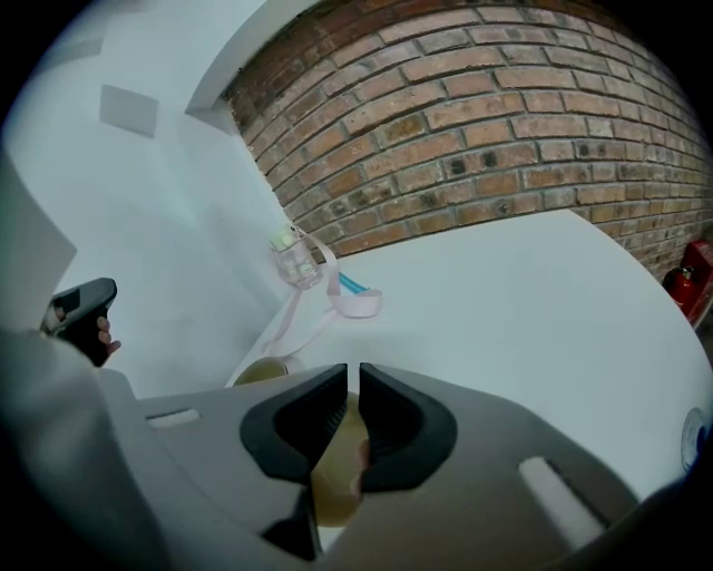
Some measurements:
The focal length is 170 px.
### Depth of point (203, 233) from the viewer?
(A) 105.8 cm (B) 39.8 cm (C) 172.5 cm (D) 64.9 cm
(B) 39.8 cm

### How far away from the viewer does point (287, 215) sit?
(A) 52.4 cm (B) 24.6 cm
(A) 52.4 cm

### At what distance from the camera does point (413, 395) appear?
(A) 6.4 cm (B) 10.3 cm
(A) 6.4 cm

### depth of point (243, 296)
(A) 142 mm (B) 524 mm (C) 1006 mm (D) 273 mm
(B) 524 mm

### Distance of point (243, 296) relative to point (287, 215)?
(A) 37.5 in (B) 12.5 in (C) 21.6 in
(B) 12.5 in

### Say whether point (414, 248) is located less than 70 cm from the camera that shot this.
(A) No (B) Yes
(B) Yes

